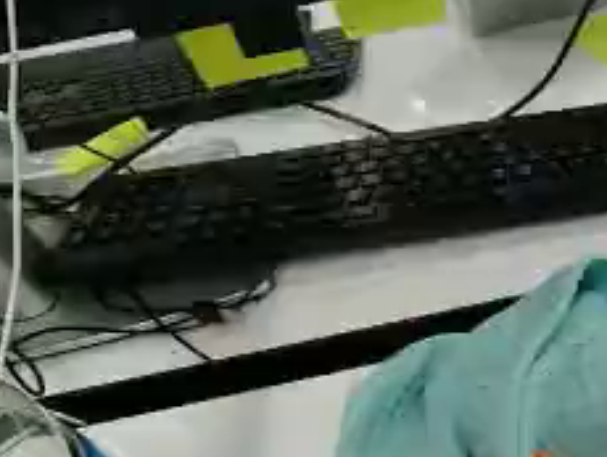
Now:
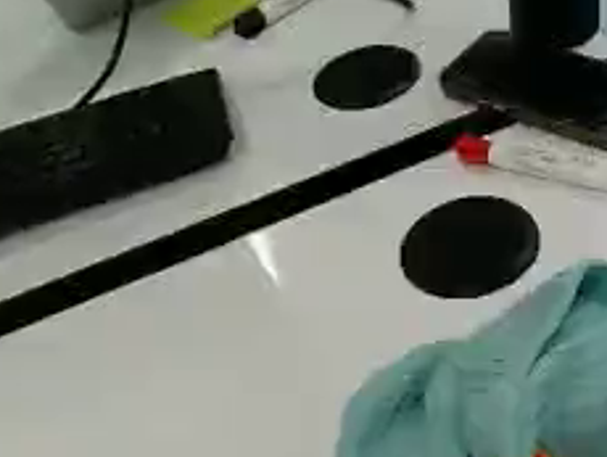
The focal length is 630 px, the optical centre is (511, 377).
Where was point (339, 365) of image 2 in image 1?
out of view
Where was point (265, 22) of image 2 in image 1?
out of view
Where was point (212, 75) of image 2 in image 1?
out of view
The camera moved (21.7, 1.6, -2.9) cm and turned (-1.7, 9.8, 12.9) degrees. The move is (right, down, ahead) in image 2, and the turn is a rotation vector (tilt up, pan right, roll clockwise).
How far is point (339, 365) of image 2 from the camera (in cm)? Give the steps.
In image 1: out of view, so can't triangulate
Depth ≈ 36.3 cm
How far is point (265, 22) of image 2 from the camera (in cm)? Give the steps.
In image 1: out of view, so can't triangulate
Depth ≈ 57.5 cm
